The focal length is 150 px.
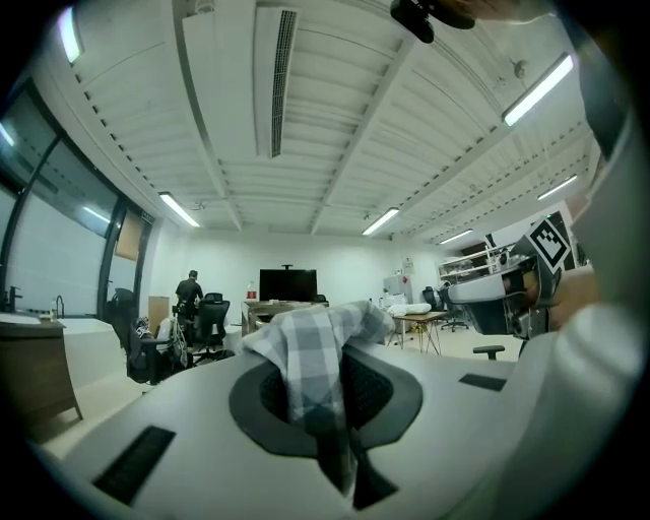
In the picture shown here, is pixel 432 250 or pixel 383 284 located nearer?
pixel 383 284

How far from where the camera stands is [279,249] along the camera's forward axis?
377.6 centimetres

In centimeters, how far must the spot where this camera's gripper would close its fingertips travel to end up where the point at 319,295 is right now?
352.2

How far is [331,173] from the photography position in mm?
2249

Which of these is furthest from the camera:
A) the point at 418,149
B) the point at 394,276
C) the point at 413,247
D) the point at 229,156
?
the point at 413,247

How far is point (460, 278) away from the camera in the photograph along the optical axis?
4663mm

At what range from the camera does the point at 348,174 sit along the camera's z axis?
2286 mm

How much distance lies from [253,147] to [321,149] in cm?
89.8

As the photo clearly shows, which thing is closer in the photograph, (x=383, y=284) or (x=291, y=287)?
(x=291, y=287)

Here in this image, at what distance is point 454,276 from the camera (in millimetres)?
4871

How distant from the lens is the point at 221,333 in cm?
209.1

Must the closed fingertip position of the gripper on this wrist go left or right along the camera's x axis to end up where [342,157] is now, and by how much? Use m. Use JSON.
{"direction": "right", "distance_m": 0.280}

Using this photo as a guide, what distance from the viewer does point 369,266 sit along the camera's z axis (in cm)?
442.6

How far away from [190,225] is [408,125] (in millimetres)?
4838

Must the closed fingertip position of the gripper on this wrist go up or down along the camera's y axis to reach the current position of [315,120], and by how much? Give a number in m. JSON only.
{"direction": "up", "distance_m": 1.597}

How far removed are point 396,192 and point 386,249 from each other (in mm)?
2362

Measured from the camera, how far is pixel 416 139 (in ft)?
5.109

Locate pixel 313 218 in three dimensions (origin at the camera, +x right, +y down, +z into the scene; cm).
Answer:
(-22.4, -96.2, 372.7)

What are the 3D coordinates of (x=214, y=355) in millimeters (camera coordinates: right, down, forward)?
(-1744, 1602, 1932)

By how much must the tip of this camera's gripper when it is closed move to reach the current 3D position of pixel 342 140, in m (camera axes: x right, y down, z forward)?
(0.252, -1.546, 1.559)

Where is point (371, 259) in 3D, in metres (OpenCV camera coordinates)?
(1.475, 0.058, 4.506)

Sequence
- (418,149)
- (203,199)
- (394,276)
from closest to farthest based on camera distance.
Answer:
(418,149)
(203,199)
(394,276)

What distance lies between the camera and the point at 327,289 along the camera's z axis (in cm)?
388.7

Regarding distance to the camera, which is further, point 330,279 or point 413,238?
point 413,238

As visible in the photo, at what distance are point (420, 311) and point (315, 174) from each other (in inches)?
107.82

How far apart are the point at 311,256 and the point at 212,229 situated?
8.643 feet

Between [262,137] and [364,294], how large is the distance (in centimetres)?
408.6
